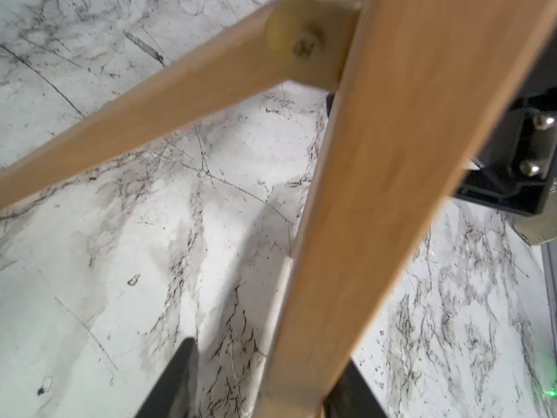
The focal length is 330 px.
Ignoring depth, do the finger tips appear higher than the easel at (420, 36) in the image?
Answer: No.
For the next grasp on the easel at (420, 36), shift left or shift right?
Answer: I'd say right.
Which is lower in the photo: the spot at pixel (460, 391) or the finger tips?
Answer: The spot at pixel (460, 391) is lower in the photo.
